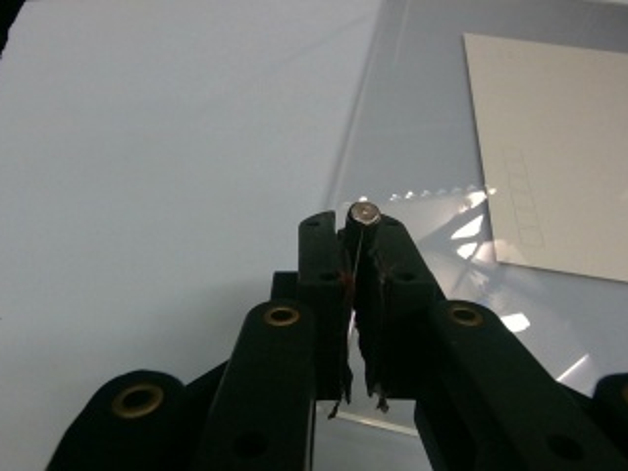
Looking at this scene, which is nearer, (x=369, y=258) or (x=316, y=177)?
(x=369, y=258)

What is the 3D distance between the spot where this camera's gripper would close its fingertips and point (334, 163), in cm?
9.1

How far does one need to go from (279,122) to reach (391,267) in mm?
146

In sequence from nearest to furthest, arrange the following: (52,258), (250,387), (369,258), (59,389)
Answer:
(250,387) < (369,258) < (59,389) < (52,258)

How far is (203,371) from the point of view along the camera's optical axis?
130 mm

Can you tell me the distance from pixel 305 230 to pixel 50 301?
3.94 inches

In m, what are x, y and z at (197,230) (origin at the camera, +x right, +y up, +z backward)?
(-0.046, 0.002, -0.166)

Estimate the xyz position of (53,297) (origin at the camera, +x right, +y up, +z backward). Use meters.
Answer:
(-0.089, -0.021, -0.143)

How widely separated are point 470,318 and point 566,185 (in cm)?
15.4

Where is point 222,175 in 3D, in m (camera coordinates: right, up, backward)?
(-0.040, 0.026, -0.186)

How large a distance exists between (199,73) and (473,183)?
157 mm

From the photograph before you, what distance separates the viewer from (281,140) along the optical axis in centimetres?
20.3

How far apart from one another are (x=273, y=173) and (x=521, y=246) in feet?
0.351

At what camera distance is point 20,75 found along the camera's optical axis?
22.5 centimetres

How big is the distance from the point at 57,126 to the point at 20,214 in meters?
0.056

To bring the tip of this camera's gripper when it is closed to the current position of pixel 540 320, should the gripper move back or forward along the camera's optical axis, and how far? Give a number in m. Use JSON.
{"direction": "forward", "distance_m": 0.036}

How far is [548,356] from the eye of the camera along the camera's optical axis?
0.463 feet

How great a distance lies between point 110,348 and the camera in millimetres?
133

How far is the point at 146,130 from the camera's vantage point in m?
0.202

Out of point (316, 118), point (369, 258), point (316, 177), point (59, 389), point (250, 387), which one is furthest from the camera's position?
point (316, 118)

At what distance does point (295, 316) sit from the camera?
0.074 meters

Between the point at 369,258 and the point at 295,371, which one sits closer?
the point at 295,371

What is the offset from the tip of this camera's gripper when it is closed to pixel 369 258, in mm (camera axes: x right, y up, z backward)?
(4, 3, 23)

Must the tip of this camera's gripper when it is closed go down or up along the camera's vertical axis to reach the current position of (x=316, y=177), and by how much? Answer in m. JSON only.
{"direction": "up", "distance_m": 0.033}

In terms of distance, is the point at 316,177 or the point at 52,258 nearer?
the point at 52,258

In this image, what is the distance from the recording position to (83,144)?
194mm

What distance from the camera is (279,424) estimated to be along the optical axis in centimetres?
5.1
